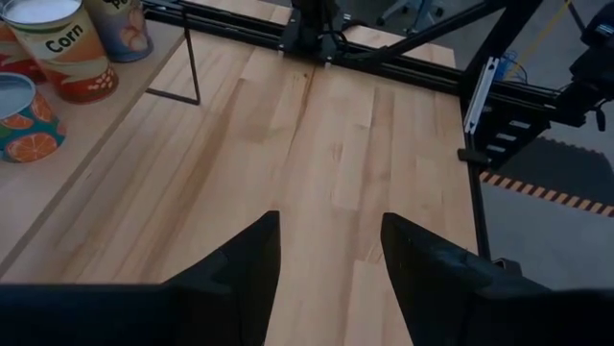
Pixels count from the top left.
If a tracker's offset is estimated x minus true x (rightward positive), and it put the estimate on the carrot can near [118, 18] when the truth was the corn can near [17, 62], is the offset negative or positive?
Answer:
positive
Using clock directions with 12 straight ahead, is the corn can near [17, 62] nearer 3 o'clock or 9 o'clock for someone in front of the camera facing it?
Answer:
3 o'clock
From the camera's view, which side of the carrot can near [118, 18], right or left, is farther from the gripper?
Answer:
left
